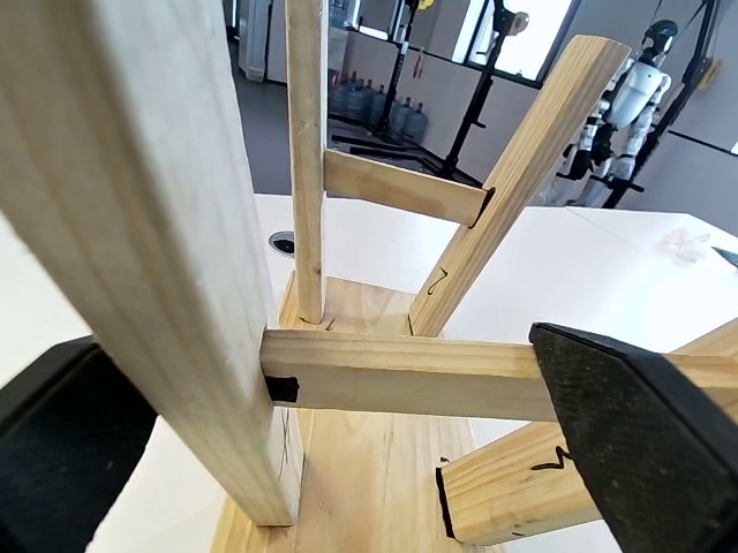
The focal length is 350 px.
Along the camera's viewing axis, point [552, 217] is 0.711 m out.
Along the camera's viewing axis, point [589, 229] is 0.712 m out.
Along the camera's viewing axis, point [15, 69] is 0.045 m out.
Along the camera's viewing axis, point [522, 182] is 0.213 m out.
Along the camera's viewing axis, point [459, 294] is 0.269 m out.
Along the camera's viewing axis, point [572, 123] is 0.194 m out.
